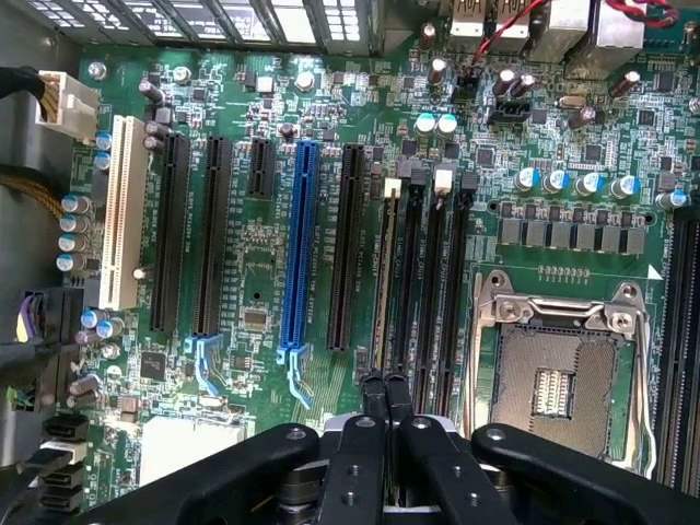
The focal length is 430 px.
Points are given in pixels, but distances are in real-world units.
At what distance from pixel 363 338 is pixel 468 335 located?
0.152ft

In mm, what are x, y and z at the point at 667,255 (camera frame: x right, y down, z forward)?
(137, -5, 183)

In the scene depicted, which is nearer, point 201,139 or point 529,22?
point 529,22

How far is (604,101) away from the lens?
18.5cm

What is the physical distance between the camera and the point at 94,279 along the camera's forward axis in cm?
20.1

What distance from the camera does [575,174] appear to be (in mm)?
186

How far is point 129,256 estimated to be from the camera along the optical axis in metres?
0.193

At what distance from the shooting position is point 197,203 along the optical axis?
0.200m

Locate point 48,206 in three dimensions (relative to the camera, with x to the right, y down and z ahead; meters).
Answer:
(-0.139, -0.028, 0.197)

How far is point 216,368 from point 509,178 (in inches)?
6.22

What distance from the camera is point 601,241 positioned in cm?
18.0

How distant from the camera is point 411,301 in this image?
0.190m

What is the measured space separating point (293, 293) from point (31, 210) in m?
0.124

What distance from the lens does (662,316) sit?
0.183 metres

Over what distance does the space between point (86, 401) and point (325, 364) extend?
4.52 inches

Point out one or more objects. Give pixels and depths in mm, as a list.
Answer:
- ram [384, 278]: 189 mm
- empty processor socket [559, 372]: 186 mm
